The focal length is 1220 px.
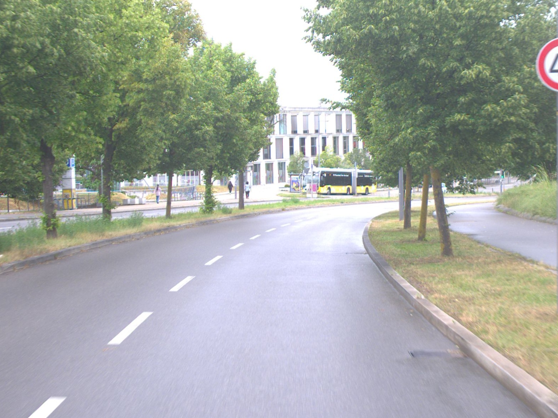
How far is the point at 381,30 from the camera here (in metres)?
21.1

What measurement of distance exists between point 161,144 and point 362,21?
19045 millimetres

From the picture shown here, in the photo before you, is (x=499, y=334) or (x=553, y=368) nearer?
(x=553, y=368)

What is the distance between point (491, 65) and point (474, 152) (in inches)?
145

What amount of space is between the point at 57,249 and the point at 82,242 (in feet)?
7.56

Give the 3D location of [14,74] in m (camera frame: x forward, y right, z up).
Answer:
(24.59, -5.33, 2.70)

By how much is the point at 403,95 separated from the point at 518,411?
1566cm

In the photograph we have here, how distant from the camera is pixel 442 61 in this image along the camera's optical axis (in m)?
21.4

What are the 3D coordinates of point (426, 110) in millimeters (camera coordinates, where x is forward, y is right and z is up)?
(22177, 2685, 1781)

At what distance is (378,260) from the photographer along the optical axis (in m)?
25.5

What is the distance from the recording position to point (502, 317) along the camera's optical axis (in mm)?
13466

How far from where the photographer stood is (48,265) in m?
23.0

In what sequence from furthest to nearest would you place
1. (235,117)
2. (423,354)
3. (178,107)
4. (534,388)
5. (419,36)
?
(235,117) → (178,107) → (419,36) → (423,354) → (534,388)

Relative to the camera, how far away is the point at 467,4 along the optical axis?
21010mm

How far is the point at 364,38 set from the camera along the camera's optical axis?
2117 centimetres

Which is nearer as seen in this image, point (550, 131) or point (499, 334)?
point (499, 334)

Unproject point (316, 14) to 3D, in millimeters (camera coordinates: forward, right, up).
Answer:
(21616, 671, 3433)

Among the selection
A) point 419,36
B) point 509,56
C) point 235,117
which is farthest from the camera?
point 235,117

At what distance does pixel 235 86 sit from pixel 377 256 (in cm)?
2327

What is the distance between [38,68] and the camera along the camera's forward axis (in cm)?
2196

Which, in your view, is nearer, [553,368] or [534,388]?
[534,388]

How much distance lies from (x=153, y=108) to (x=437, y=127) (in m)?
16.3

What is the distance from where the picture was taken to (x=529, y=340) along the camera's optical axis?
1155 cm
